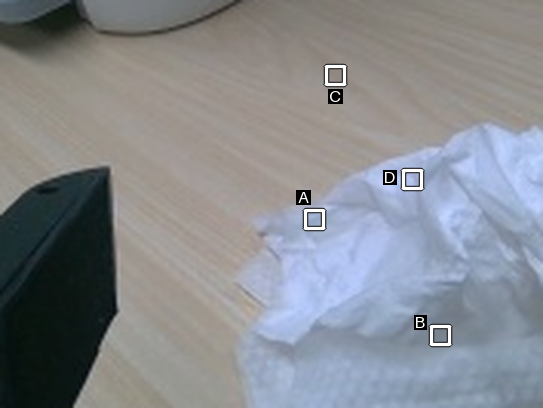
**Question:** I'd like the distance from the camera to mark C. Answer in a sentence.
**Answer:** Mark C is at a depth of 279 mm.

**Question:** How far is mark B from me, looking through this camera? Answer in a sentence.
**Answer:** In this image, the depth of mark B is roughly 165 mm.

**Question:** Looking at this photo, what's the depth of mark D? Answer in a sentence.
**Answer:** The estimated depth of mark D from the camera is 176 mm.

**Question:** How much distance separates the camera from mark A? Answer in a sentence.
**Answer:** In camera coordinates, mark A has a depth of 197 mm.

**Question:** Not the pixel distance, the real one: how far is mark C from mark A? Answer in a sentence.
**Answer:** distance from mark C to mark A is roughly 102 mm

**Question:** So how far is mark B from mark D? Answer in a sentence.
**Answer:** Mark B and mark D are 41 mm apart.

